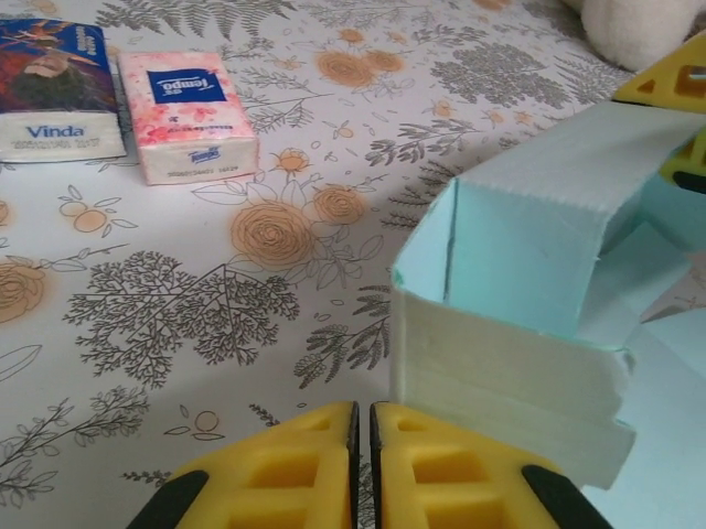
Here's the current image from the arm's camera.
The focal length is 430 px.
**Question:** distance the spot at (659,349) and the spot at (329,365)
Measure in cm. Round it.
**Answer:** About 18 centimeters.

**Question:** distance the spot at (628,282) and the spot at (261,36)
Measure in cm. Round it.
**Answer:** About 30 centimeters.

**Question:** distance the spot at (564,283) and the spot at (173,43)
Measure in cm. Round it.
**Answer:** About 29 centimeters.

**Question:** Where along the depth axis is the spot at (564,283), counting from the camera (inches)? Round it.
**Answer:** About 4 inches.

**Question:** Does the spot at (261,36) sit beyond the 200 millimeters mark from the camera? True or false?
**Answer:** True.

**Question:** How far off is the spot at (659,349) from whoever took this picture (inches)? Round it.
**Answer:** About 9 inches.

